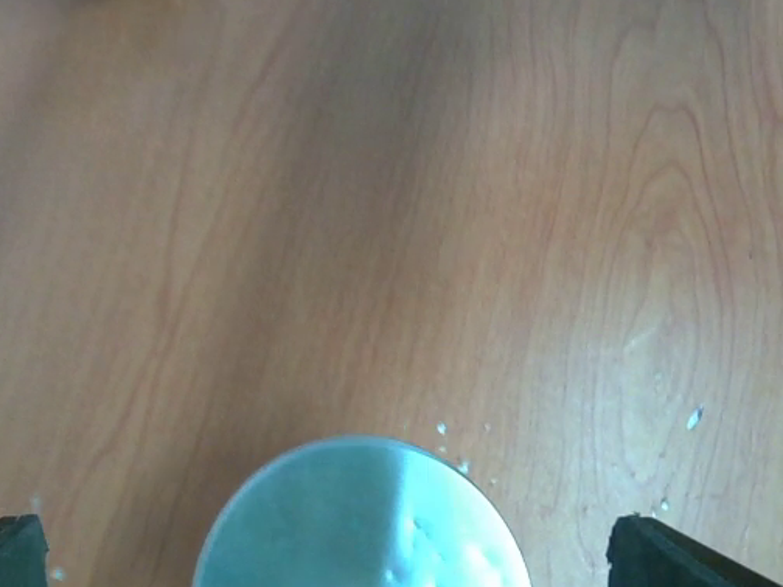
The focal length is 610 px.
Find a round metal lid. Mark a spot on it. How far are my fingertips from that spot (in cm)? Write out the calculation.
Where the fingertips would meet: at (327, 556), depth ≈ 9.5 cm
Round metal lid: at (362, 581), depth ≈ 14.4 cm
Forward = object depth − fingertip depth = 14.4 − 9.5 = 4.9 cm
Right of the fingertips ≈ 0.9 cm
Down from the fingertips ≈ 2.4 cm
Total distance = √(forward² + right² + down²) = √(4.9² + 0.9² + 2.4²) = 5.5 cm
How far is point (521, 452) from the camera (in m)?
0.218
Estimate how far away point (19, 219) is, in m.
0.234
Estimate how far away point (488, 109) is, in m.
0.252
